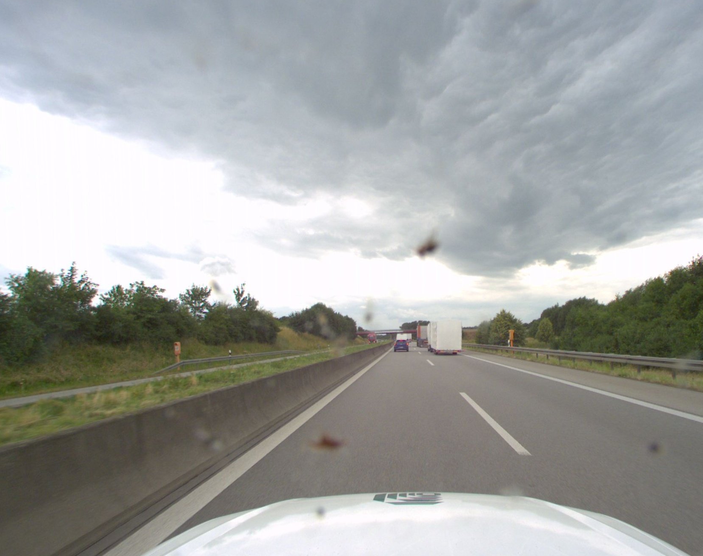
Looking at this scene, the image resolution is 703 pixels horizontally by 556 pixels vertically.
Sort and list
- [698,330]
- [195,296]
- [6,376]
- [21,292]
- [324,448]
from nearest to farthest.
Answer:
[324,448] → [6,376] → [21,292] → [698,330] → [195,296]

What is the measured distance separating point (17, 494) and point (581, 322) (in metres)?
67.9

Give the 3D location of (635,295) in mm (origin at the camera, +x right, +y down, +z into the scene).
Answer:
(42674, 2384, 57346)

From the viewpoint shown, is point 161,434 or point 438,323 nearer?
point 161,434

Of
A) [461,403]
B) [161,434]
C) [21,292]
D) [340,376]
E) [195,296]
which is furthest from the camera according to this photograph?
[195,296]

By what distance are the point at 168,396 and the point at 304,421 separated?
2.62 meters

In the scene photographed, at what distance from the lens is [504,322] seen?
226 feet

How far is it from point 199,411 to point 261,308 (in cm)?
6735

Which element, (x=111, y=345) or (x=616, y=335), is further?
(x=616, y=335)

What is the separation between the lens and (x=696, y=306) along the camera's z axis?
41893mm

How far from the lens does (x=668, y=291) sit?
1926 inches

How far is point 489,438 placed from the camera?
18.7 feet

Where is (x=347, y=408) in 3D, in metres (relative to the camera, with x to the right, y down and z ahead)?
(-0.06, 2.86, 8.95)

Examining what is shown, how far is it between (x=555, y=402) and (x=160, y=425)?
7891 mm

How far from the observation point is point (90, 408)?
4.70 meters

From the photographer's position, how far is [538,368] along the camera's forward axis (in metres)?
18.1

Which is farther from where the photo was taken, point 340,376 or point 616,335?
point 616,335

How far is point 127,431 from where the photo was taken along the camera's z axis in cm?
406

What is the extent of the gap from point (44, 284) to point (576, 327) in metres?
65.5

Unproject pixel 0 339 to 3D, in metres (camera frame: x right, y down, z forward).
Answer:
(-8.83, 1.66, 11.61)

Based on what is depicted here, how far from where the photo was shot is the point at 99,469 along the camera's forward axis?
3615 millimetres

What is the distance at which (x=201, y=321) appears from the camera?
2040 inches

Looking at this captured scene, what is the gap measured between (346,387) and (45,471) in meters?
10.1
